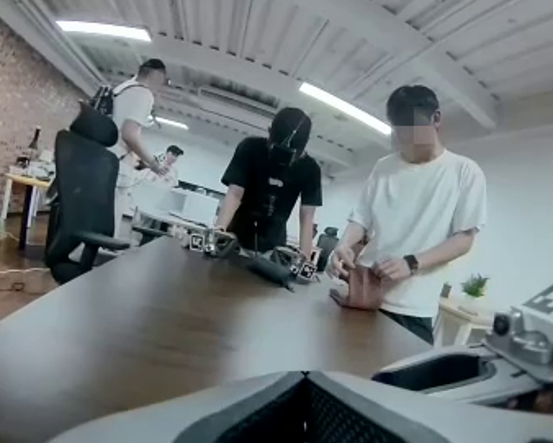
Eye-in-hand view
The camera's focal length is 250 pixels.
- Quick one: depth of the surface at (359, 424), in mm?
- 64 millimetres
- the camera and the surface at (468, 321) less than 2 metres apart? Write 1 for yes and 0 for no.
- 1
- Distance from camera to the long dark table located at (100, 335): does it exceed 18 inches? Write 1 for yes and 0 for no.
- 0
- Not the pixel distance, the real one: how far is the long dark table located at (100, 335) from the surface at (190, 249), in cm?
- 65.6 centimetres
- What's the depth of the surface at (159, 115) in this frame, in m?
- 4.995 metres
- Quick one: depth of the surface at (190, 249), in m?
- 0.895 metres
